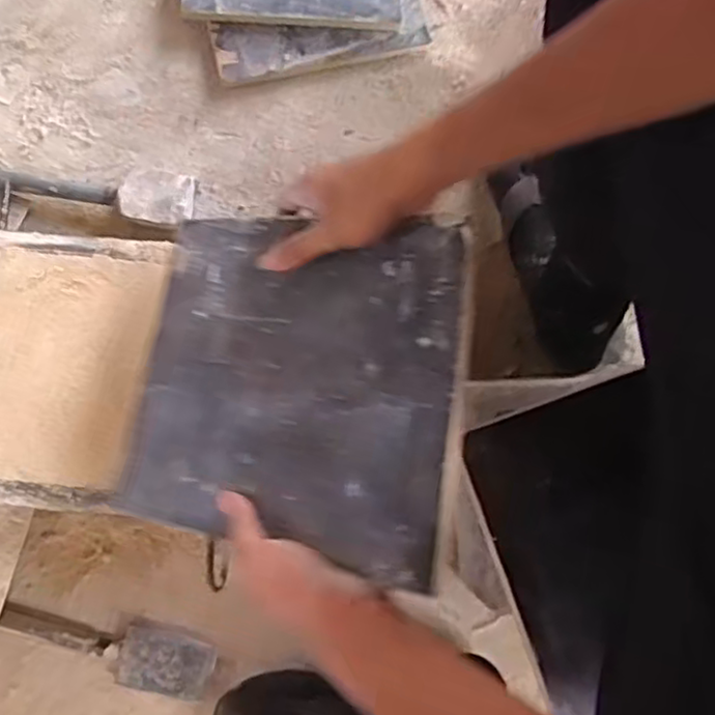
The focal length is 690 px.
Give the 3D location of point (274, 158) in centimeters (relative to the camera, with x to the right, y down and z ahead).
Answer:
(-9.5, -22.4, 74.1)

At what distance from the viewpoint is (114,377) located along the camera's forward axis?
1.956ft

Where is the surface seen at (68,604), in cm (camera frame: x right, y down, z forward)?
(-29.2, 24.1, 69.7)

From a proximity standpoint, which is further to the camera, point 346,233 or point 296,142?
point 296,142

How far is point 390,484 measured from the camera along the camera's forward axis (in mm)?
449

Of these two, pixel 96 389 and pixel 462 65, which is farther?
pixel 462 65

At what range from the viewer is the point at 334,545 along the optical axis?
17.85 inches

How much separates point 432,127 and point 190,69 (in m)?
0.42

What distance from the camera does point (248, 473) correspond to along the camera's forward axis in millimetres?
488

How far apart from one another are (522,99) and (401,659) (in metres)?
0.32

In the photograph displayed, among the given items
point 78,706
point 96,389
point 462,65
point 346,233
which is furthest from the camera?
point 462,65

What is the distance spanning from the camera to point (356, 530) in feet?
1.48

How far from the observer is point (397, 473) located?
44.9 centimetres

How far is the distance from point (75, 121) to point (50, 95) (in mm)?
41

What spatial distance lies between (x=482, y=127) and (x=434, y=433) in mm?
189

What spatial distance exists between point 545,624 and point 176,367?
1.127ft

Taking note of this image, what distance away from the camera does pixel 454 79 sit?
2.597 feet

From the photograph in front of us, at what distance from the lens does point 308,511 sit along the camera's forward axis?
18.35 inches

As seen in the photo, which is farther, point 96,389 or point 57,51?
point 57,51

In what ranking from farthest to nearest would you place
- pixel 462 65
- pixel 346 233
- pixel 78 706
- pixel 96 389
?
pixel 462 65 → pixel 78 706 → pixel 96 389 → pixel 346 233

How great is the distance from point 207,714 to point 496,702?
43.0 cm

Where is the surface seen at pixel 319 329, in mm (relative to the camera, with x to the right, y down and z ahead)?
(-30, -23, 488)

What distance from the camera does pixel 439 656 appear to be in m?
0.41
